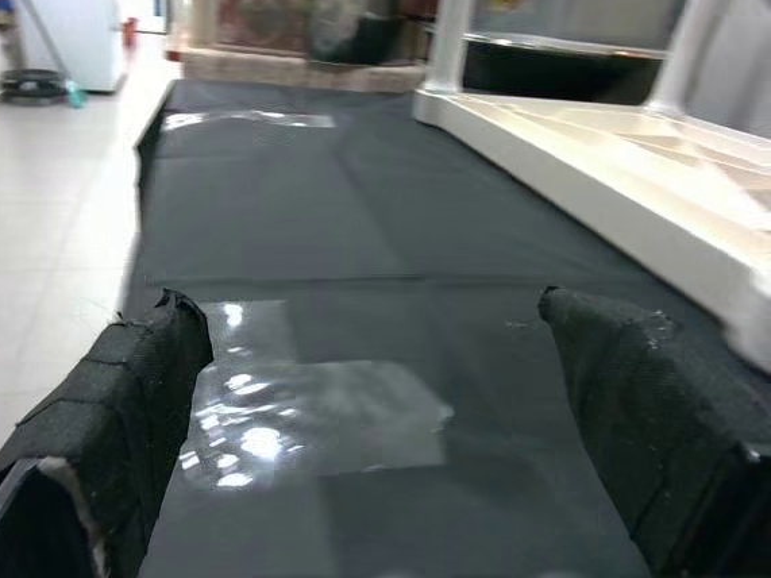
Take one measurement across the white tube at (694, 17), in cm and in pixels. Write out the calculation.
Physical span: about 4.0 cm
Endpoints: (683, 13), (715, 26)
Span in the image = sqrt((715 - 683)^2 + (26 - 13)^2) = 35 px
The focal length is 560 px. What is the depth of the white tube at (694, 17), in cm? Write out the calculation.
Depth = focal length * physical span / span in the image = 560 * 4.0 / 35 = 64.0 cm
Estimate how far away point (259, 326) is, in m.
0.256
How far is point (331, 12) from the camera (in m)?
1.091
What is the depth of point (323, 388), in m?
0.222
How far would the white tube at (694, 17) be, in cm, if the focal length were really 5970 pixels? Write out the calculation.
Depth = focal length * physical span / span in the image = 5970 * 4.0 / 35 = 682.3 cm
